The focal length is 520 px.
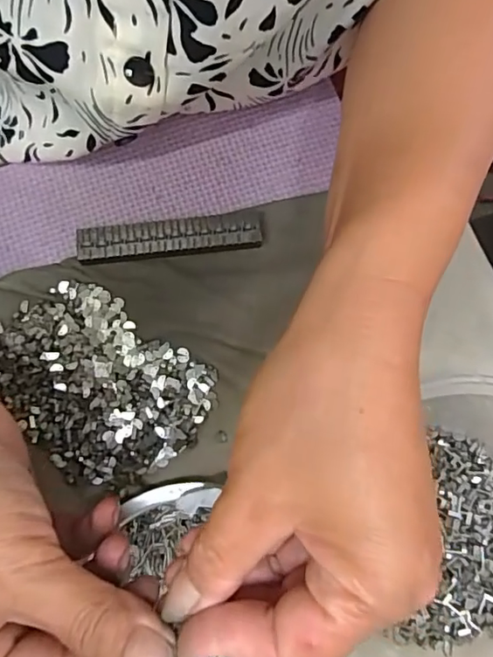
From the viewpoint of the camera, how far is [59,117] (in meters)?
0.263

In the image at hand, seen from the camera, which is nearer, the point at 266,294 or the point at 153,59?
the point at 153,59

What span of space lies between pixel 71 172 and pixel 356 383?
0.230 m

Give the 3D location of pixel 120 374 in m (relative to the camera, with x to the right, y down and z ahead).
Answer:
(-0.066, 0.024, 0.273)

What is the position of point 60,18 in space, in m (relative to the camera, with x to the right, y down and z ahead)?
(-0.073, -0.121, 0.205)

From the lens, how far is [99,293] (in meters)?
0.283

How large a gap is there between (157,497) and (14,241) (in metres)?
0.162

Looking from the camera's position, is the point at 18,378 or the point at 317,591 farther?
the point at 18,378

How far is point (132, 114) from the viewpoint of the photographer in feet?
0.777

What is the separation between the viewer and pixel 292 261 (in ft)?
0.949

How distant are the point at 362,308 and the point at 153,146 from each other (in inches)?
8.08

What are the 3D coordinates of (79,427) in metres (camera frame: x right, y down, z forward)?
(-0.084, 0.050, 0.264)

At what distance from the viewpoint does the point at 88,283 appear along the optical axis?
28.4 centimetres

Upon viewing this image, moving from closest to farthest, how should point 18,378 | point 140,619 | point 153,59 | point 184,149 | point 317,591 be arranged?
point 317,591
point 140,619
point 153,59
point 18,378
point 184,149

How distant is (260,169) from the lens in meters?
0.304

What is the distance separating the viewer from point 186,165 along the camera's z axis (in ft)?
0.994

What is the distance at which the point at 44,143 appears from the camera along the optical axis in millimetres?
276

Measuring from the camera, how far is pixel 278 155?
1.005 feet

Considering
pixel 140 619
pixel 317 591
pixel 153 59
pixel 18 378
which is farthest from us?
pixel 18 378

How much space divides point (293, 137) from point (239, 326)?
0.118 meters

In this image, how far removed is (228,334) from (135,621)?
0.491 ft
